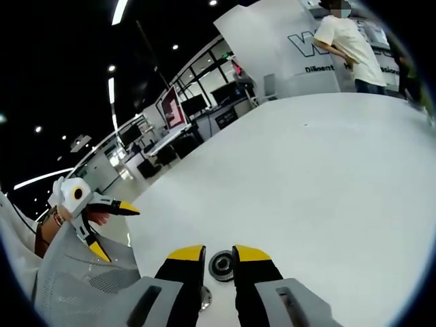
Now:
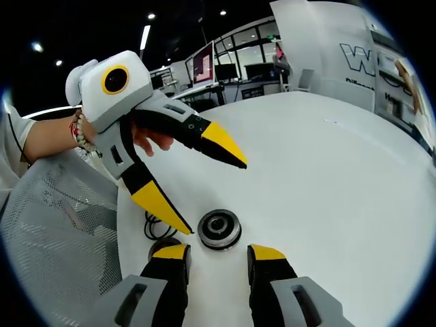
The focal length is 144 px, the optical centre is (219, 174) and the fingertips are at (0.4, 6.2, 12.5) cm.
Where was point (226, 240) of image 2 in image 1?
[230, 274]
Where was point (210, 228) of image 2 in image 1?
[217, 267]
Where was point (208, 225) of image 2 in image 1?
[215, 265]
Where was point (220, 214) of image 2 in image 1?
[223, 254]
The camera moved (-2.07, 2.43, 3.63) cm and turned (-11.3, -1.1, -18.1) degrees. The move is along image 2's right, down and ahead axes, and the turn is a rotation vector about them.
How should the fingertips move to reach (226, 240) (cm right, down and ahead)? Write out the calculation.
In image 1: (230, 274)
Lens distortion: too large to triangulate
Depth ≈ 12.1 cm
Right of the camera ≈ 0.7 cm
Down from the camera ≈ 5.9 cm
Offset = (right, down, depth) - fingertips = (0.7, 5.9, 12.1) - (0.4, 6.2, 12.5) = (0.3, -0.3, -0.4) cm
Between the fingers? yes
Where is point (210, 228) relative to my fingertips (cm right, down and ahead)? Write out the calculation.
In image 1: (217, 267)
Lens distortion: too large to triangulate
Depth ≈ 13.1 cm
Right of the camera ≈ -0.9 cm
Down from the camera ≈ 5.1 cm
Offset = (right, down, depth) - fingertips = (-0.9, 5.1, 13.1) - (0.4, 6.2, 12.5) = (-1.3, -1.1, 0.6) cm
Between the fingers? maybe
